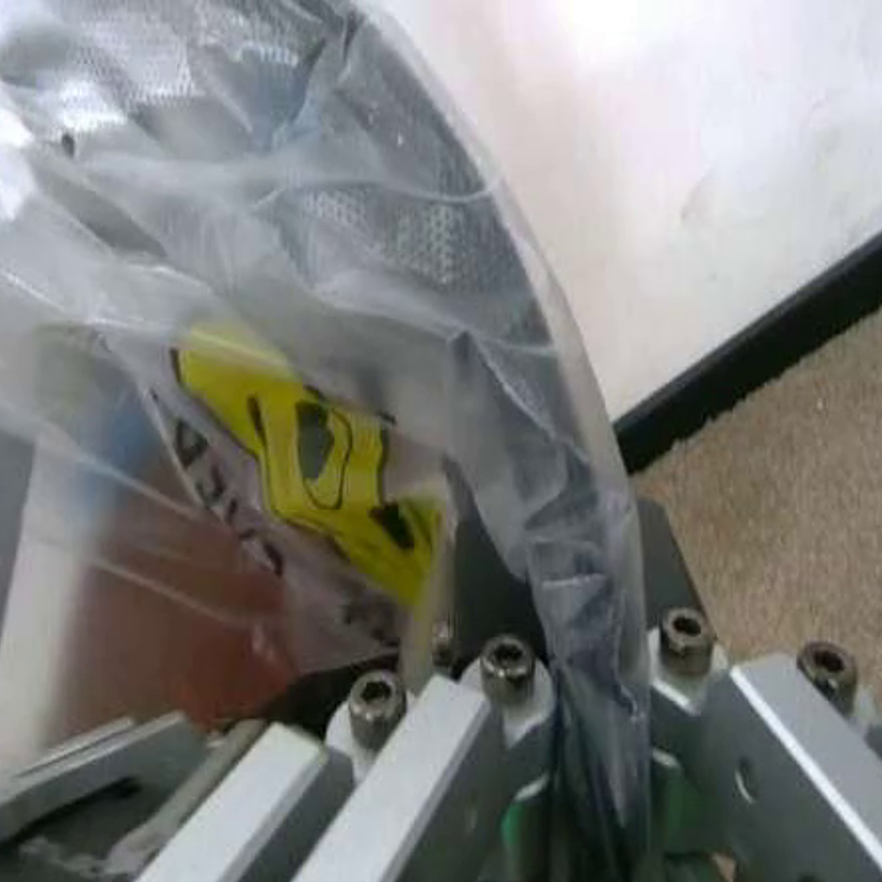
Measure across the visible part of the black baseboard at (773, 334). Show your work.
Actual span: about 4.4 cm
Opposite edges: (762, 320), (793, 361)
Span in the image = sqrt((793 - 762)^2 + (361 - 320)^2) = 51 px
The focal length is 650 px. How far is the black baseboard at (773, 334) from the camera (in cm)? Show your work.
Distance = focal length * actual span / span in the image = 650 * 4.4 / 51 = 56.1 cm
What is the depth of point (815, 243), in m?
0.521
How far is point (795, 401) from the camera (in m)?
0.540
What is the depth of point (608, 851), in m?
0.093
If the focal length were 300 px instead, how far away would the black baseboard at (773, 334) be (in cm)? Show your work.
Distance = focal length * actual span / span in the image = 300 * 4.4 / 51 = 25.9 cm
